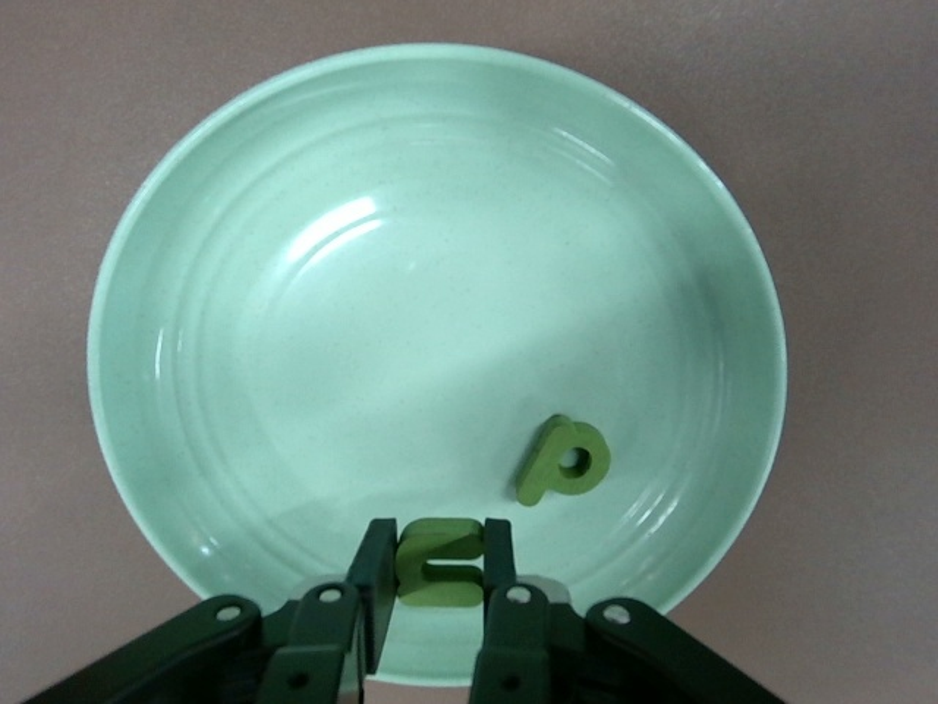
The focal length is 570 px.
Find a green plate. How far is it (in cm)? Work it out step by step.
Location: (148, 294)
Edge pixels: (90, 325), (783, 330)
Apparent size = sqrt((783 - 90)^2 + (330 - 325)^2) = 693 px
True size ≈ 18.8 cm
Depth = focal length * true size / apparent size = 570 * 18.8 / 693 = 15.5 cm
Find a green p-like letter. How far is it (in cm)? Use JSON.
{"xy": [564, 459], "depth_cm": 18.9}
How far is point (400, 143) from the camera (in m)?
0.158
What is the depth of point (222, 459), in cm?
18.9
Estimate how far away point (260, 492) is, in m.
0.195
